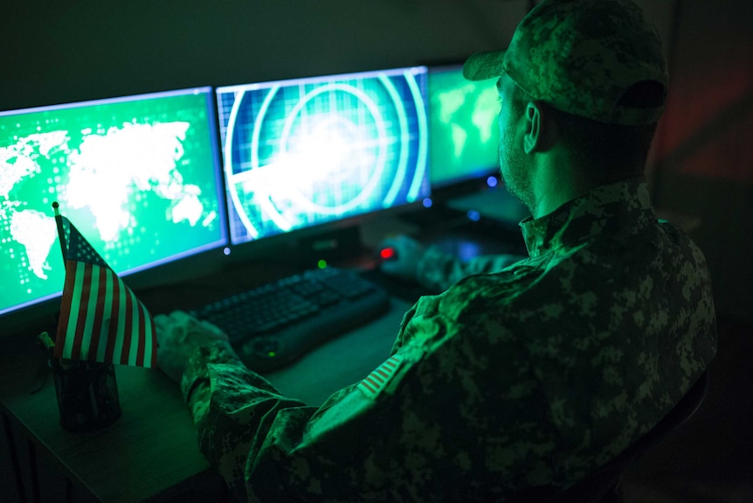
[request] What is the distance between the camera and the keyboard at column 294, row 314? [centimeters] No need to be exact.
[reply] 208 cm
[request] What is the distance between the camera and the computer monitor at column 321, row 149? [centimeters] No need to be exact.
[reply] 233 cm
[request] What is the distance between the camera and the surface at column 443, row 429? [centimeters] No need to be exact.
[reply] 151 cm
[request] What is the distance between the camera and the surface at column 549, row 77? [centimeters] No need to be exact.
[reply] 161 cm
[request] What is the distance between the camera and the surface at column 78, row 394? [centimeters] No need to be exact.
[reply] 175 cm
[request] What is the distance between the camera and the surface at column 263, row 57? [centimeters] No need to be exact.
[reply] 238 cm
